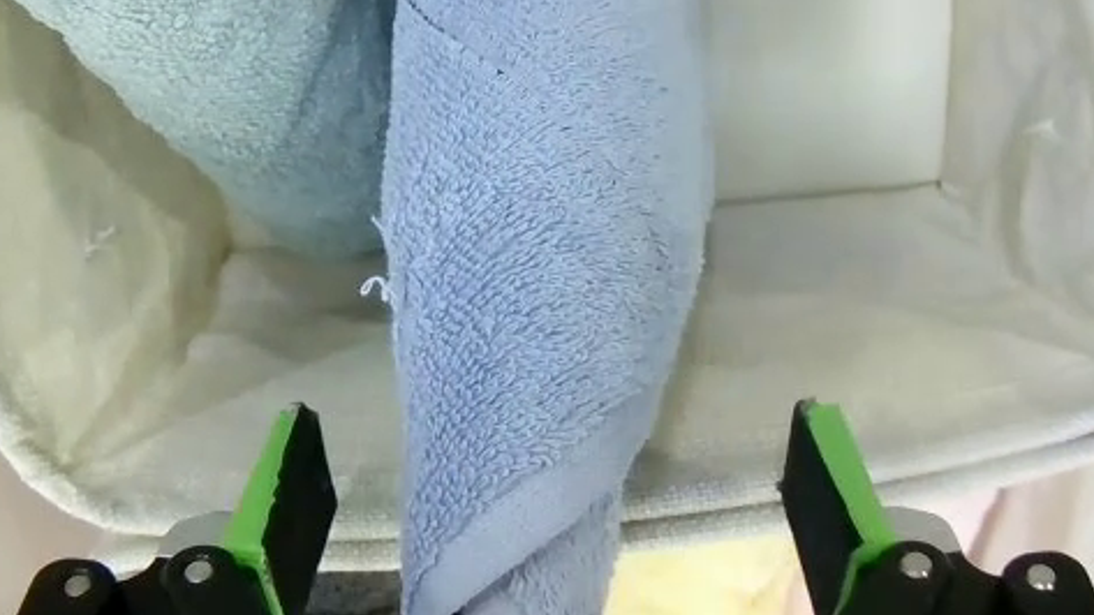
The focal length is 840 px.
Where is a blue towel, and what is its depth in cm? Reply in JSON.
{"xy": [547, 162], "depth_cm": 13.4}
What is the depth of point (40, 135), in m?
0.179
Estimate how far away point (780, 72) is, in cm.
26.3
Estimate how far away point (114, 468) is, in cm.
17.5
